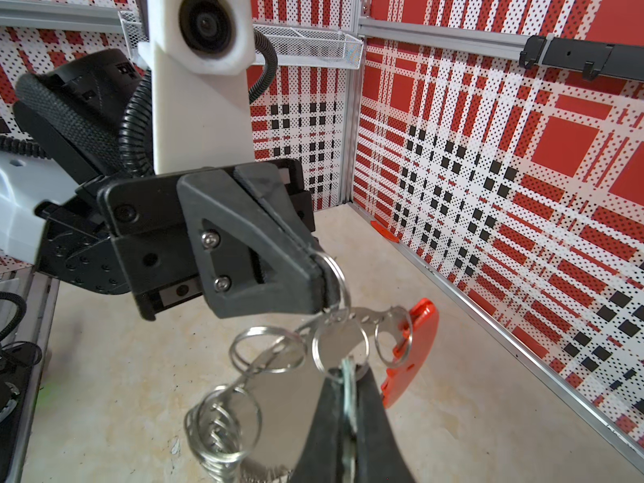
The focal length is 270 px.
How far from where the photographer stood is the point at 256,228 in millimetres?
104

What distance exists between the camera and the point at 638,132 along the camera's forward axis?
0.312 meters

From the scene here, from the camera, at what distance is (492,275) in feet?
1.858

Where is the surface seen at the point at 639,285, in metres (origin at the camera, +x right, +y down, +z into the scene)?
(0.467, 0.061, 0.354)

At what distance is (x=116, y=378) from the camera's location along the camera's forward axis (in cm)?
45.9

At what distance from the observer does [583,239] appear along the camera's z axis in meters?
0.400

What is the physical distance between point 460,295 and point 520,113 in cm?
37.7

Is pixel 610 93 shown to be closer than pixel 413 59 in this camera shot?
Yes

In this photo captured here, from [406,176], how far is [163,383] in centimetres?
65.0

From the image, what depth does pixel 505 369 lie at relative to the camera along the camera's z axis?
1.536 ft

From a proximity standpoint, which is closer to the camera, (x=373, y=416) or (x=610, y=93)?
(x=373, y=416)

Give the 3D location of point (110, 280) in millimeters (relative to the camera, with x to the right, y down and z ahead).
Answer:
(-155, 27, 218)

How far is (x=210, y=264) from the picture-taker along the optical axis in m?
0.129

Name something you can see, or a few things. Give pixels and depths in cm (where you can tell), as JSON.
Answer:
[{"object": "red plastic segment", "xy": [411, 355]}, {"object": "keys", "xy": [347, 389], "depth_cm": 8.1}]

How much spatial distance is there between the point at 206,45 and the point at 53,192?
16.1 cm

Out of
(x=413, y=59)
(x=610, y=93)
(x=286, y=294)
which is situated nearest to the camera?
(x=286, y=294)

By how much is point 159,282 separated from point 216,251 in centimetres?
3.5

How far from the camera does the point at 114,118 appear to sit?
0.553ft
